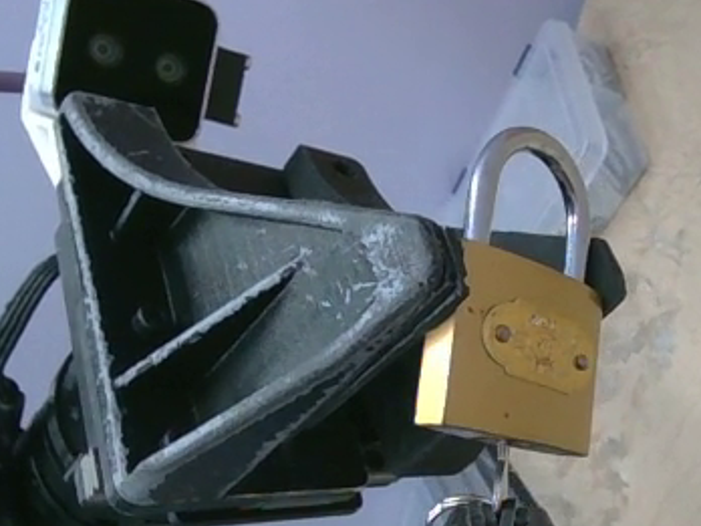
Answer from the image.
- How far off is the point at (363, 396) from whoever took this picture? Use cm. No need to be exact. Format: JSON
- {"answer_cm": 22}
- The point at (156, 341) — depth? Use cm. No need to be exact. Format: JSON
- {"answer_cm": 20}
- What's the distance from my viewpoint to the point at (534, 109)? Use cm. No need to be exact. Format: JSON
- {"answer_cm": 58}
